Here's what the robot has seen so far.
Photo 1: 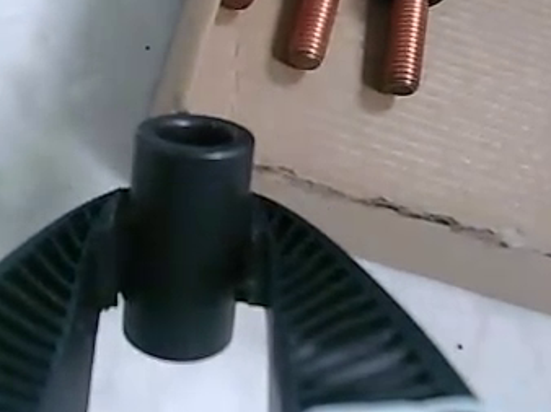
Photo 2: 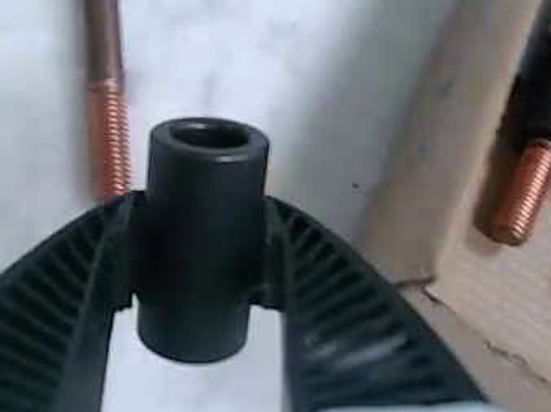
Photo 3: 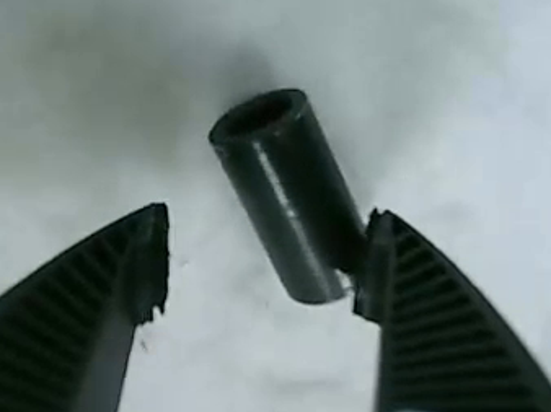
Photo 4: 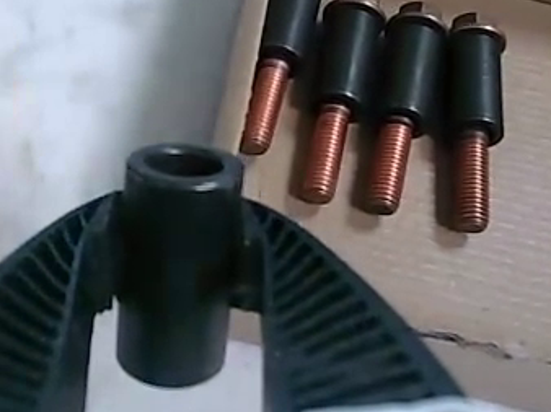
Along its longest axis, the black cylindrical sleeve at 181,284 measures 42 mm.
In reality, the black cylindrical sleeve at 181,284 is 20 mm wide.
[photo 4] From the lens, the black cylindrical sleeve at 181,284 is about 120 mm away.
